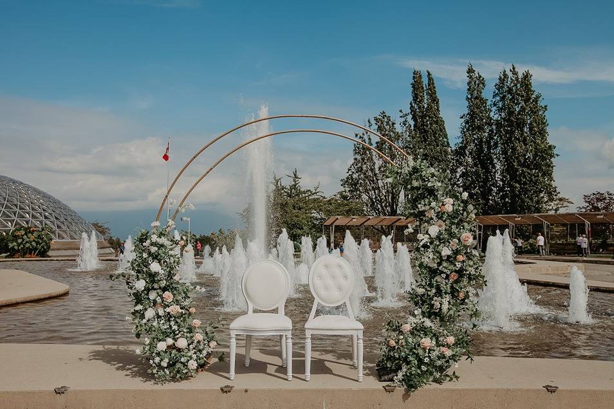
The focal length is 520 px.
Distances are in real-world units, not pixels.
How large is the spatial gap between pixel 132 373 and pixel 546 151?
3472 cm

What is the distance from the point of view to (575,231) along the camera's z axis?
125 feet

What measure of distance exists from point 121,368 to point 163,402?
1008mm

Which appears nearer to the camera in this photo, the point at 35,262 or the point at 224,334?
the point at 224,334

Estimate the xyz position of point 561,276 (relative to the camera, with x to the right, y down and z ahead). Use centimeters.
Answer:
(803, 229, 1628)

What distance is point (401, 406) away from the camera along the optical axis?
4484 mm

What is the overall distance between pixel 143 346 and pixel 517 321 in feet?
23.5

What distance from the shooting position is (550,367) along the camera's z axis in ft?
17.3

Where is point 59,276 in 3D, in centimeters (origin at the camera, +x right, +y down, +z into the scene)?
(-909, 263, 1894)

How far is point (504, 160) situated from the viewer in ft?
118

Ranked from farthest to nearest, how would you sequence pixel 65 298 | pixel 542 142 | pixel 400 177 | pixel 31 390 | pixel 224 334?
pixel 542 142, pixel 65 298, pixel 224 334, pixel 400 177, pixel 31 390

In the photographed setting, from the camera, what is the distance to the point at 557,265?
58.3 feet

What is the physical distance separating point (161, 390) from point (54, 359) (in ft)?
5.88

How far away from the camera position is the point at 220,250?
32.6 metres

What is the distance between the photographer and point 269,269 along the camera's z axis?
5605 millimetres

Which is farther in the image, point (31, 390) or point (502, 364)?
point (502, 364)

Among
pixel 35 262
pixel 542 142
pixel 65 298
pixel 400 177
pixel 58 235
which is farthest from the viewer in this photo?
pixel 58 235

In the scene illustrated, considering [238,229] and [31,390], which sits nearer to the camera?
[31,390]

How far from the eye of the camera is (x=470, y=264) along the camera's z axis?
4.97 m

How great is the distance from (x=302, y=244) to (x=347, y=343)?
14727mm

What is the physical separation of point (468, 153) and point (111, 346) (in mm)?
35387

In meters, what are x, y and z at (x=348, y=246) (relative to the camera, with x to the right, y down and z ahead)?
(1.37, 1.39, 16.97)

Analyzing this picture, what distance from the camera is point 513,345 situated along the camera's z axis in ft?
24.6
